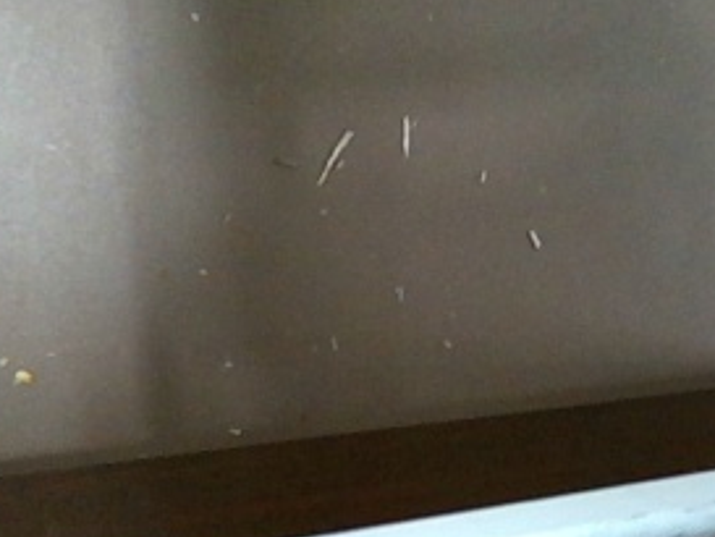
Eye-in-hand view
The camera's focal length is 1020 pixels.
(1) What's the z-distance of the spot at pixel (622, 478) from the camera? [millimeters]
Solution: 263
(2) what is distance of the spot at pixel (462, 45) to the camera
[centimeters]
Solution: 29.6
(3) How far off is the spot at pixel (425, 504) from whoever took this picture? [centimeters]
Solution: 25.7
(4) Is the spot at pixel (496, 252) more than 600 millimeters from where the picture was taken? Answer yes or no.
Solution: No
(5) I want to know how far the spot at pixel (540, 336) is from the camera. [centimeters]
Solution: 32.0
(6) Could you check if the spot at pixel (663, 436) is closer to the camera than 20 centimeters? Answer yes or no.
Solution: No
